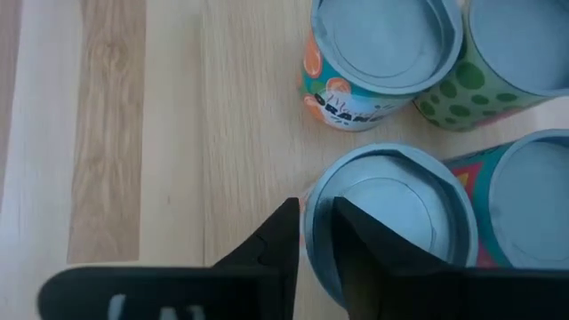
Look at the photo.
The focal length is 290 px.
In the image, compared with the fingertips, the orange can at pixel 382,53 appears higher.
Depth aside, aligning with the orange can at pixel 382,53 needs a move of 2.8 centimeters to the right and 5.6 centimeters up.
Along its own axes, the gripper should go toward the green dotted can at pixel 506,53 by 8.5 centimeters to the right and 5.6 centimeters up.
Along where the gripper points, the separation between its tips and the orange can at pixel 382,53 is 3.2 centimeters.
